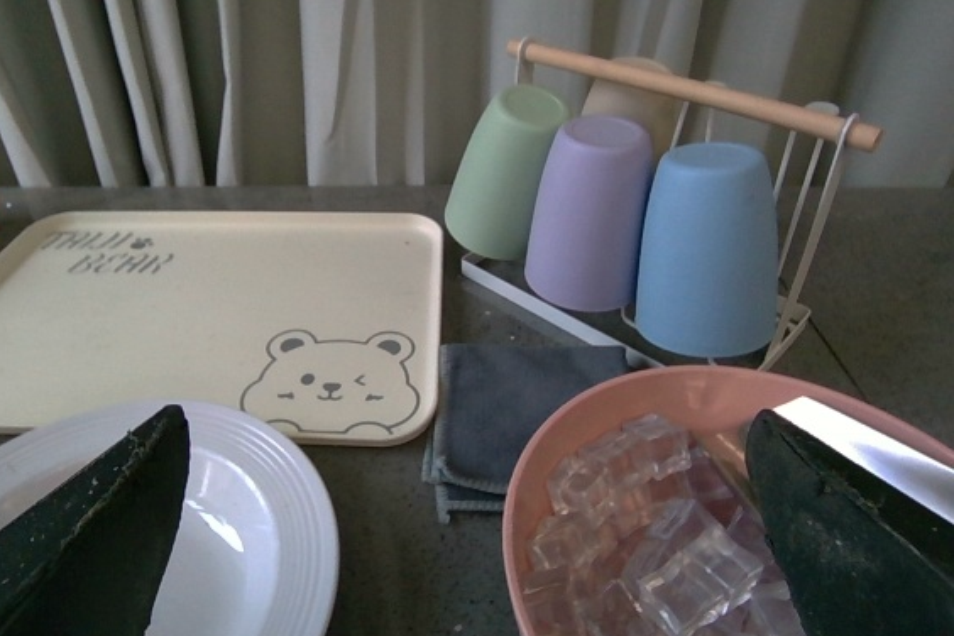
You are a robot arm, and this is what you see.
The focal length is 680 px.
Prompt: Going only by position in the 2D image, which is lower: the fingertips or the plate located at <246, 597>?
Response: the plate located at <246, 597>

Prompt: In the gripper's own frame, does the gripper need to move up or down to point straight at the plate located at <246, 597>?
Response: down

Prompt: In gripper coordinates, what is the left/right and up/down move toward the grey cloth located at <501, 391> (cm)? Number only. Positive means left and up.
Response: -4.6, -20.0

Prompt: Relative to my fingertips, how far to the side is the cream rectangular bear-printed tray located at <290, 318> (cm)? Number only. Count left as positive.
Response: 10.1

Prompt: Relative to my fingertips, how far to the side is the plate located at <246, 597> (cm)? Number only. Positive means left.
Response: 8.6

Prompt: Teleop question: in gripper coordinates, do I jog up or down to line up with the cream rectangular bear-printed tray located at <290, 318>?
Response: down

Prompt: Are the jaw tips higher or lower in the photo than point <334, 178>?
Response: lower

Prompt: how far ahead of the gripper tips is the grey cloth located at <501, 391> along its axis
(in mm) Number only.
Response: 249

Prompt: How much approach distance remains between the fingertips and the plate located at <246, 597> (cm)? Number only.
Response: 12.0

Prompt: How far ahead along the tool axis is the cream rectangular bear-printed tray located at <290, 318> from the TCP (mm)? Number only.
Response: 345

